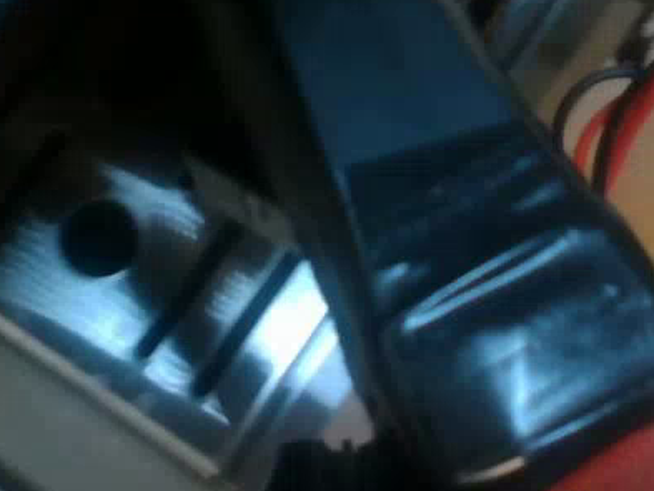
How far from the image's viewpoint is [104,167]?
0.235 m

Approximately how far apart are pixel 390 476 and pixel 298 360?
0.121 meters

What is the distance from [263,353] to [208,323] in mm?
14

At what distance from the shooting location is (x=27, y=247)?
0.230 m

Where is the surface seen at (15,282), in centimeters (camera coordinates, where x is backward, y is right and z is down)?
(-22.8, -7.0, 0.8)

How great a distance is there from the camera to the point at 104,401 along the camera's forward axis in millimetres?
220

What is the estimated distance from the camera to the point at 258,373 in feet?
0.727

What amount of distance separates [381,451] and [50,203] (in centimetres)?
14.6

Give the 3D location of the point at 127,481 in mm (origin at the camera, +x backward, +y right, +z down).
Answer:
(-216, -43, 51)

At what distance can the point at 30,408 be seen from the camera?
220 mm

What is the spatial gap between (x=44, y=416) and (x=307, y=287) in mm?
64

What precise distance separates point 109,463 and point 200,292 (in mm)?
42

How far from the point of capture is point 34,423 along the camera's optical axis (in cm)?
22.0

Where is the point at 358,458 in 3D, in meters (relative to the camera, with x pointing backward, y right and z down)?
(-0.108, 0.003, 0.023)

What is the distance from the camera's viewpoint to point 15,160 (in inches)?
9.27

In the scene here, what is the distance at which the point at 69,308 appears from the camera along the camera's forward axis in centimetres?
22.6

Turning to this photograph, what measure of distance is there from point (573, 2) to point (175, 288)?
4.69 inches

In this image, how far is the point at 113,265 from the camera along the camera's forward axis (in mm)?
229
